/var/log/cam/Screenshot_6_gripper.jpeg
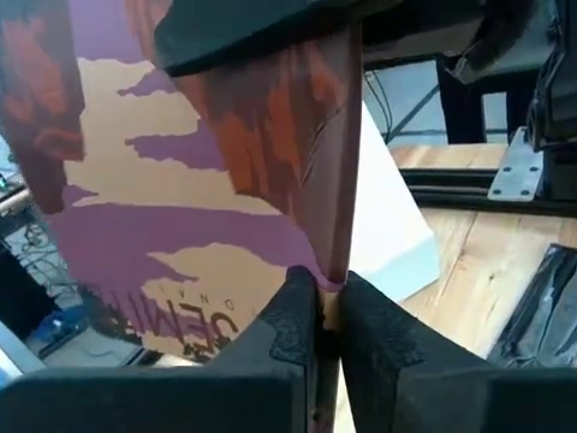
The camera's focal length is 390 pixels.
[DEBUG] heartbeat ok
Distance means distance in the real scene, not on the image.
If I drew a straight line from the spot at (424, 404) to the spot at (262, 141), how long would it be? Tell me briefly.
Best guess: 3.0 in.
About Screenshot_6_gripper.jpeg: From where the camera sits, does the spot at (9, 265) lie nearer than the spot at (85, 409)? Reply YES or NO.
NO.
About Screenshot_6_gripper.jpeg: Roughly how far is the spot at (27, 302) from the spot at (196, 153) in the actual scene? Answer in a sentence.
They're about 101.7 in apart.
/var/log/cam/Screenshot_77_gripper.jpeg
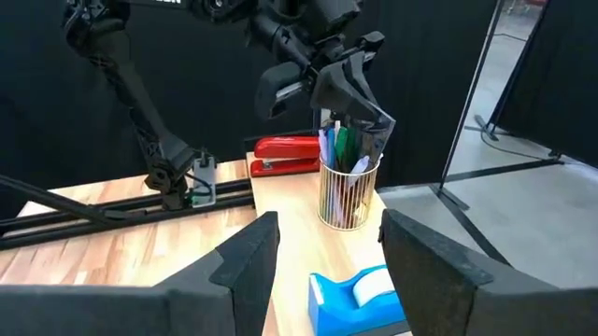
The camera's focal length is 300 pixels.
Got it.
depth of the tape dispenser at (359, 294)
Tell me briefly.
Around 11.9 in.
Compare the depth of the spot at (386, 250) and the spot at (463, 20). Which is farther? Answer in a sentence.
I think the spot at (463, 20).
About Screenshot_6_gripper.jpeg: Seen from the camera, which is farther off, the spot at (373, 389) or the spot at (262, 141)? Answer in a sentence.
My answer is the spot at (262, 141).
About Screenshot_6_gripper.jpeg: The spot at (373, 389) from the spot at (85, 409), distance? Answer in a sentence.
It comes to 1.9 in.
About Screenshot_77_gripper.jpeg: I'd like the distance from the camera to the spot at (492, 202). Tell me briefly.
Approximately 75.4 in.
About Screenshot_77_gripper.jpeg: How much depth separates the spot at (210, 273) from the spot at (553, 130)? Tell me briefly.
Around 84.3 in, I think.
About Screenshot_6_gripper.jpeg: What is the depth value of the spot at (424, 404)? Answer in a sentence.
The camera is 1.9 in from the spot at (424, 404).
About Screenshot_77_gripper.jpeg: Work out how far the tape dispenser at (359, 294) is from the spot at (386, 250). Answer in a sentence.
I get 8.9 in.
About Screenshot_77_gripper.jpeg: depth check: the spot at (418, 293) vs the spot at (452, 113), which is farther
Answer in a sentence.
The spot at (452, 113) lies farther out.
